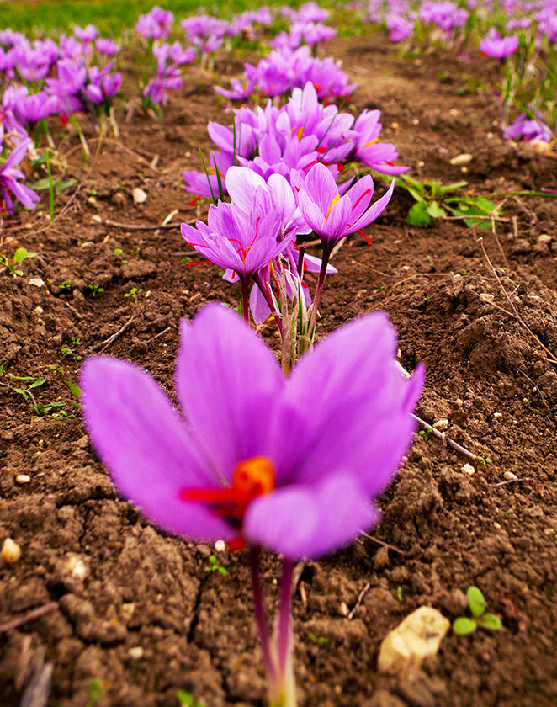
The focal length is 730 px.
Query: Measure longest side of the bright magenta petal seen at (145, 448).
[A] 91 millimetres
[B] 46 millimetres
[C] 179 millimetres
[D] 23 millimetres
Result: [B] 46 millimetres
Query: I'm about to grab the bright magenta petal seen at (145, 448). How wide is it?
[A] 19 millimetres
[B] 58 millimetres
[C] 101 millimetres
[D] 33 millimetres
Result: [A] 19 millimetres
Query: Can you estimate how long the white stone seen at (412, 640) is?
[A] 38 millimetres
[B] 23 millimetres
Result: [B] 23 millimetres
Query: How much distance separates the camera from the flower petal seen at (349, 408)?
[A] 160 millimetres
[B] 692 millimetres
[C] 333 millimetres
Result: [A] 160 millimetres
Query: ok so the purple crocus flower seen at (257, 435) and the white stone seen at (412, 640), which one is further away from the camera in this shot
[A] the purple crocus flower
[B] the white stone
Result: [B] the white stone
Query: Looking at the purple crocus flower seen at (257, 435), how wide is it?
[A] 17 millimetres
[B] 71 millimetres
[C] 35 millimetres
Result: [B] 71 millimetres
